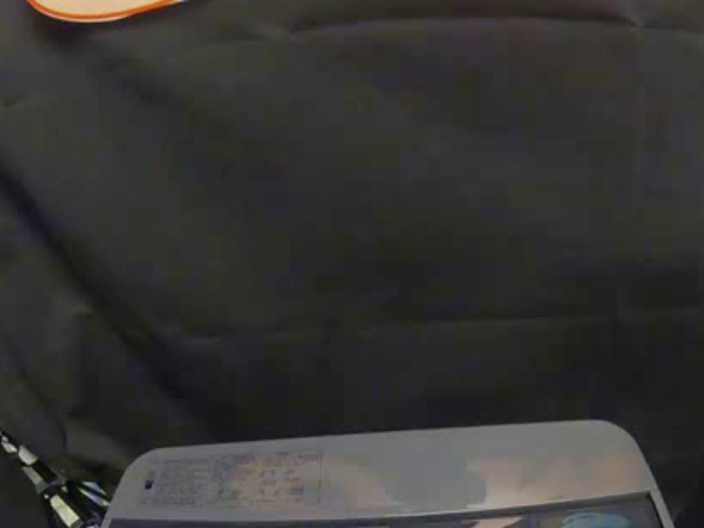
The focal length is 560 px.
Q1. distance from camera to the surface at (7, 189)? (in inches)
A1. 22.5 in

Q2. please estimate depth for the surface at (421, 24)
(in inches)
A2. 18.5 in

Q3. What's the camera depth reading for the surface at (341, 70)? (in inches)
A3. 19.6 in

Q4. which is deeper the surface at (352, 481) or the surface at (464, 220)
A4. the surface at (464, 220)

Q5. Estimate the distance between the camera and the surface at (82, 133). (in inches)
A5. 21.3 in

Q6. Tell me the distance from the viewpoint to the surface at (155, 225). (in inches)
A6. 23.3 in

